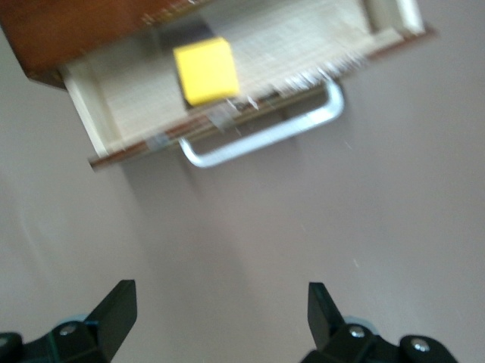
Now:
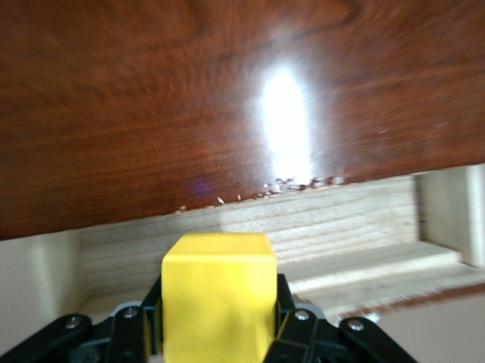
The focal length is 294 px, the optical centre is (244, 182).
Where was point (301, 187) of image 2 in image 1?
out of view
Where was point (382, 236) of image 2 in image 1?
[342, 50]
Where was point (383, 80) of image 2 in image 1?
out of view
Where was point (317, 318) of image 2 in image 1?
on the gripper
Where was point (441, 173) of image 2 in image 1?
out of view
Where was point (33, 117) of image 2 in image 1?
out of view
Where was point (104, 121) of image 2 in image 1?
out of view
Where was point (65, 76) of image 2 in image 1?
out of view
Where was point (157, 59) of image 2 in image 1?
out of view
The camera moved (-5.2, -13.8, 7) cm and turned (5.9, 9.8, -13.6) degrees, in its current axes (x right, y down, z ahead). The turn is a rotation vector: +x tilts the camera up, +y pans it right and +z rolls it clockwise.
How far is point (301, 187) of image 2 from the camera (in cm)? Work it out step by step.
In image 1: out of view, so can't triangulate
Estimated depth: about 16.9 cm
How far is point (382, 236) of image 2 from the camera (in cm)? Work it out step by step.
In image 1: (342, 50)
Lens distortion: small
Without the rotation = (342, 50) rotated by (-5.9, -9.8, 13.6) degrees = (309, 108)
Parallax in y = 108 - 236 = -128 px
Pixels from centre = 108 - 182 = -74 px
Depth = (focal length * move down - pixels from centre * move ahead) / parallax = (294 * (-13.8) - (-74) * 7) / (-128) = (-4057.2 - (-518)) / (-128) = -3539.2 / (-128) = 27.6 cm
